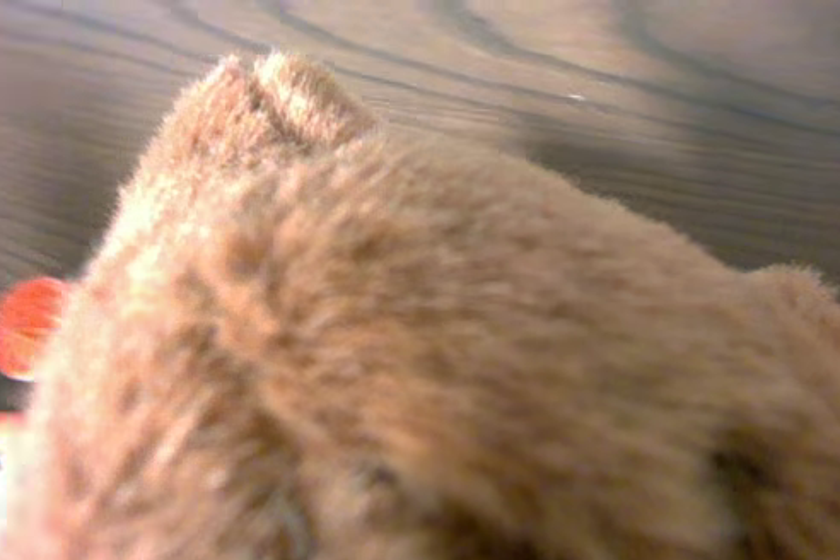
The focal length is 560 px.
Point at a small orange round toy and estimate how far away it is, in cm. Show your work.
Position in the image: (29, 306)
Opposite edges: (1, 370), (43, 277)
Span in pixels = sqrt((43 - 1)^2 + (370 - 277)^2) = 102 px
Real span: about 5.0 cm
Depth = focal length * real span / span in pixels = 560 * 5.0 / 102 = 27.5 cm
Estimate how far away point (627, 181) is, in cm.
23.3
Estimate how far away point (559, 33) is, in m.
0.254
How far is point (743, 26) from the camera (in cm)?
23.3
